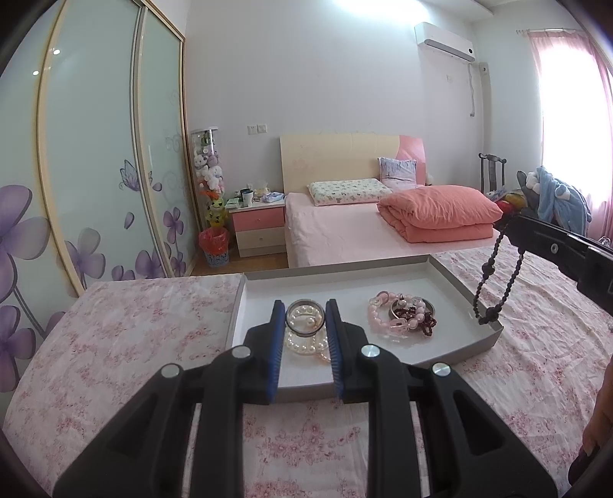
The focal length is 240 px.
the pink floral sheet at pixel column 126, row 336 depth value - 26.4 centimetres
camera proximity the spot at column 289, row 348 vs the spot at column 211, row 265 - the spot at column 289, row 348
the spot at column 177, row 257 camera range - 162.5 centimetres
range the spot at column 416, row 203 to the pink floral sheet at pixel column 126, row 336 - 127.4 centimetres
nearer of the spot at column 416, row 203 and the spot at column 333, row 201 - the spot at column 416, row 203
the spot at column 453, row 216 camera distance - 107.6 centimetres
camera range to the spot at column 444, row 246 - 111.0 centimetres
